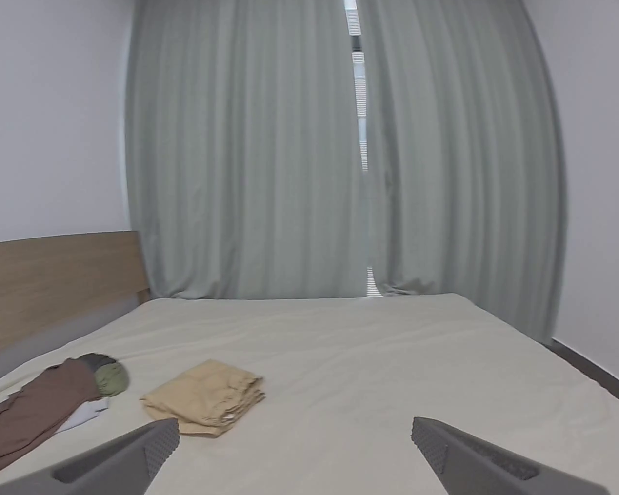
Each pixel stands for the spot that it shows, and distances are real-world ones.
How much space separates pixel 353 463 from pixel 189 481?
0.937ft

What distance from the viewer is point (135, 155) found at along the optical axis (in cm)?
139.9

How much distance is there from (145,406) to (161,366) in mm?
247

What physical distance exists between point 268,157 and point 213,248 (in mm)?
616

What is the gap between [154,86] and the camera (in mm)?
1386

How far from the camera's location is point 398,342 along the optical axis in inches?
31.85

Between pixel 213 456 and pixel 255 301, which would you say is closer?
pixel 213 456

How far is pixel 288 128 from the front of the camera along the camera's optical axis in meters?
1.405

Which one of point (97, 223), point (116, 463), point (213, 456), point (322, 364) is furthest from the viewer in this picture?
point (97, 223)

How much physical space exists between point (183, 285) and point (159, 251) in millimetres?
277

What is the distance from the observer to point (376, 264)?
1443 mm

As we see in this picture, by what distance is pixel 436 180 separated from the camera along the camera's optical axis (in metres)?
1.332

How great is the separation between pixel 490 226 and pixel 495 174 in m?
0.301

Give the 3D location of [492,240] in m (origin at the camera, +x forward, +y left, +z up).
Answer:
(1.328, -1.078, 0.080)

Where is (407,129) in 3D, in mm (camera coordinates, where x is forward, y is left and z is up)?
(1317, -534, 657)

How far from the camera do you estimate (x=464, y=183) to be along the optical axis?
4.351ft

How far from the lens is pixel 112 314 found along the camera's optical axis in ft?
3.806

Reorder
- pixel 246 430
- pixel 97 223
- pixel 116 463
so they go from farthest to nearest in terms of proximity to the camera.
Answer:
pixel 97 223, pixel 246 430, pixel 116 463

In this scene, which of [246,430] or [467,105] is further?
[467,105]

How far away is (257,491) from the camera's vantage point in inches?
10.75

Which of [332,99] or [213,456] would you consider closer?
[213,456]

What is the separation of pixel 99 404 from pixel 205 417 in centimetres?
32.8

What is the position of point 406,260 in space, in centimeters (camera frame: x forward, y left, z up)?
(139.8, -55.2, -6.1)
